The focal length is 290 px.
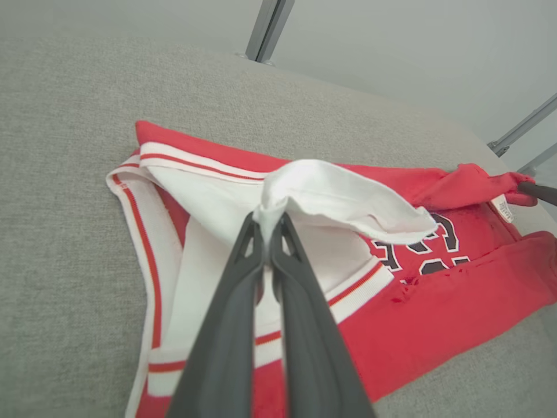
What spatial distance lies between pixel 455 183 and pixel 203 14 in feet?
1.828

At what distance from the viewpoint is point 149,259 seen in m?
0.155

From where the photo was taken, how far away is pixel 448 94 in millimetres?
858

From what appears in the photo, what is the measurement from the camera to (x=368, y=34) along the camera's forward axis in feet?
2.155

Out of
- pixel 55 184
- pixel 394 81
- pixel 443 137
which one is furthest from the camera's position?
pixel 394 81

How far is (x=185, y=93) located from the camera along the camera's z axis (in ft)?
0.838

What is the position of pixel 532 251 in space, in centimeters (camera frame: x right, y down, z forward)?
(28.4, 4.7, 31.3)

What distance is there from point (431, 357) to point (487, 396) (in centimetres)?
6.8

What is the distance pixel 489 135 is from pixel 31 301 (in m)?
1.365

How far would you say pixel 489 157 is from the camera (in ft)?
1.708

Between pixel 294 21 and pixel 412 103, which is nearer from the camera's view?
pixel 294 21

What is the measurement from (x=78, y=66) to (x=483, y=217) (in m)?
0.433

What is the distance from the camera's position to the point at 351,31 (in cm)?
64.4

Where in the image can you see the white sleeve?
(334, 197)

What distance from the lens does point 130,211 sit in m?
0.166

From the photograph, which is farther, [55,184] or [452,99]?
[452,99]

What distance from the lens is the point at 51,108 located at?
0.188 meters

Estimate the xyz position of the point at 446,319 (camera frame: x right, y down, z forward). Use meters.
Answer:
(0.129, 0.085, 0.219)
